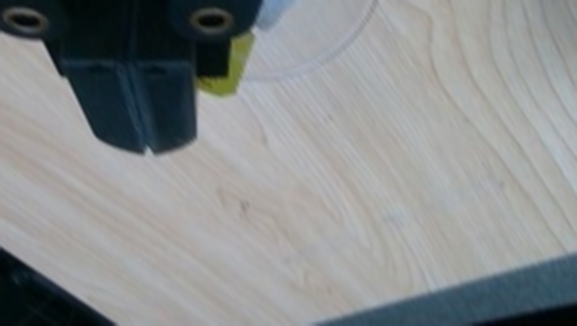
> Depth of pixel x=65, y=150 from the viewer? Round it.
33 cm
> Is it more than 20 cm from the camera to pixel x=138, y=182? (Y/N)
Y
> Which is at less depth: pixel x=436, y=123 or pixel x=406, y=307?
pixel x=436, y=123
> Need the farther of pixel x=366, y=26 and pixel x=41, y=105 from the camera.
pixel x=41, y=105
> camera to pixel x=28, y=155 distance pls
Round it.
33 cm
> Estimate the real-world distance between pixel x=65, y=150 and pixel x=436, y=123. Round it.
22 cm
